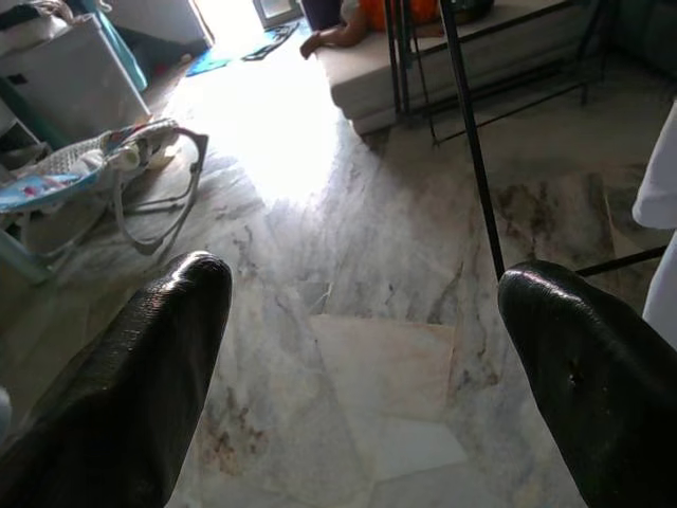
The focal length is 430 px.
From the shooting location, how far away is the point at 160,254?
52.59 inches

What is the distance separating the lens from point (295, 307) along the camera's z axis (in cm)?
103.0

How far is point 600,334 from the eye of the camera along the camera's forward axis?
0.067 metres

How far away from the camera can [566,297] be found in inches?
3.01

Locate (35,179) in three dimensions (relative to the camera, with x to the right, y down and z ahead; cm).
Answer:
(-98.3, -23.5, 136.3)

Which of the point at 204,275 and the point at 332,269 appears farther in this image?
the point at 332,269

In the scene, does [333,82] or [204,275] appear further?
[333,82]

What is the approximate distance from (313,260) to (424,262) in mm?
292

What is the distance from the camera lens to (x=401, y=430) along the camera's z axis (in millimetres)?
773

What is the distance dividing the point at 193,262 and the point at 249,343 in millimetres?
951

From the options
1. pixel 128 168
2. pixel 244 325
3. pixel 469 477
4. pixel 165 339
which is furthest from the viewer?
pixel 128 168

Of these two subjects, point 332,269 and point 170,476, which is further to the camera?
point 332,269

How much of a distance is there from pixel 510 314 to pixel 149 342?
0.244 ft

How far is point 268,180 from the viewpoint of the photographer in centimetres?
144.6

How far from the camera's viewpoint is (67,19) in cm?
163.5

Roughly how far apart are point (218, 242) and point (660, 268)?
42.57 inches

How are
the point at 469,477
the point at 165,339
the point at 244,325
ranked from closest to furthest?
1. the point at 165,339
2. the point at 469,477
3. the point at 244,325

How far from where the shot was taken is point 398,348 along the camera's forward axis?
2.891 feet

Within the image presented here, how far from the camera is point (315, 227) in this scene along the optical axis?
3.980 ft

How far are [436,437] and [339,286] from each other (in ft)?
1.361

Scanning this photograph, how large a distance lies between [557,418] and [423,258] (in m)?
0.953

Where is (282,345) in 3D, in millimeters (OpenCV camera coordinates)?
(-133, 209, 964)

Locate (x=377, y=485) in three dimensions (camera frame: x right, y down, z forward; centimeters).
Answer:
(6.0, 39.6, 72.4)
